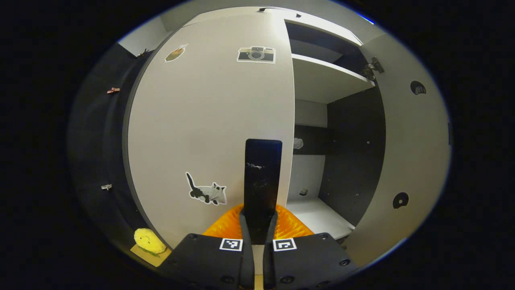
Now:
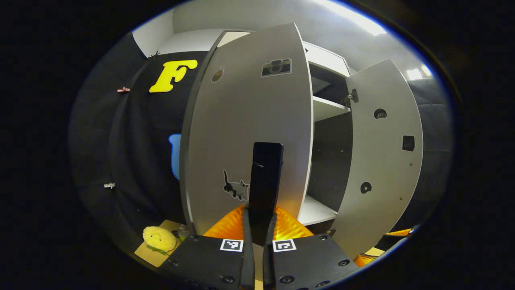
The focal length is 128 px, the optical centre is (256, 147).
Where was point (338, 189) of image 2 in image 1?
[359, 196]
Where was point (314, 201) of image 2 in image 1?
[327, 208]
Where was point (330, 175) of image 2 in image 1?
[350, 175]
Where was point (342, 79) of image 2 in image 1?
[356, 48]
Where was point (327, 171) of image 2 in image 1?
[346, 170]
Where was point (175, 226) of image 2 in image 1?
hidden
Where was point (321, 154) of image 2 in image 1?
[339, 146]
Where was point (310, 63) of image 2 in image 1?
[309, 25]
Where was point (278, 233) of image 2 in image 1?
on the gripper
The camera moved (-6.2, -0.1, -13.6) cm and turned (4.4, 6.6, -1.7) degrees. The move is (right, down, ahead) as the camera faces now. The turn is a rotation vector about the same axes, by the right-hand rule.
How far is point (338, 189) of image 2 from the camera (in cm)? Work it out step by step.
Match in image 1: (359, 196)
Lens distortion: too large to triangulate
Depth by eye ≈ 40.2 cm
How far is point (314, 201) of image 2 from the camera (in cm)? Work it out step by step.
Match in image 1: (327, 208)
Lens distortion: too large to triangulate
Depth by eye ≈ 51.2 cm
